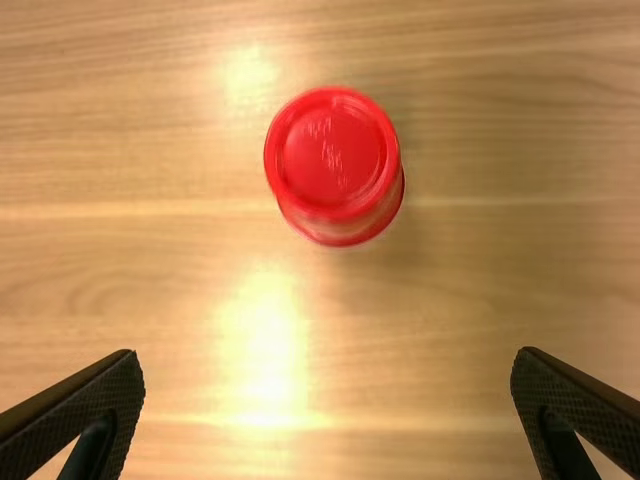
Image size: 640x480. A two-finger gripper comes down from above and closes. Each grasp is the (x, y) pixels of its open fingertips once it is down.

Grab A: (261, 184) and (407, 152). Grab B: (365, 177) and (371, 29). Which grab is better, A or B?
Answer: A

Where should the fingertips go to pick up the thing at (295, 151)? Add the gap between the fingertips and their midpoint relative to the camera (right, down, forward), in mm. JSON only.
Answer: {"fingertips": [[257, 190], [411, 142]], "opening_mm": 84, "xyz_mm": [5, -38, 206]}

